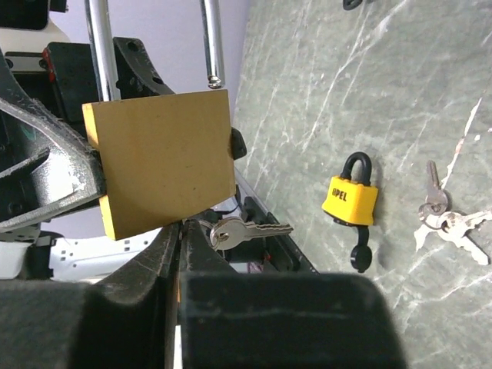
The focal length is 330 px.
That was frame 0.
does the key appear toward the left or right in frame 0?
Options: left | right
right
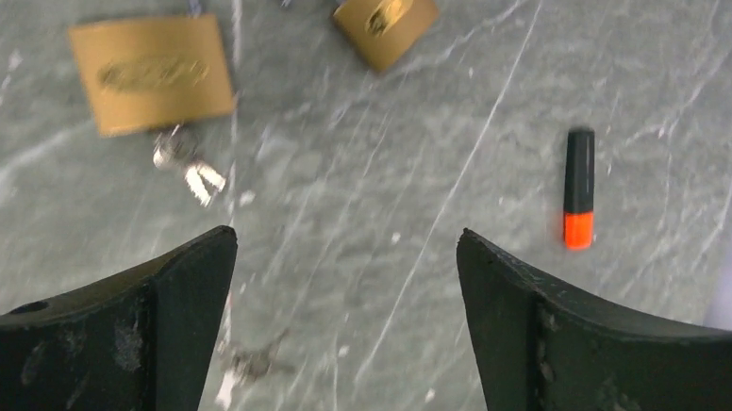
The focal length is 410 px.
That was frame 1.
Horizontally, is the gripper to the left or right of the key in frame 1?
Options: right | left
right
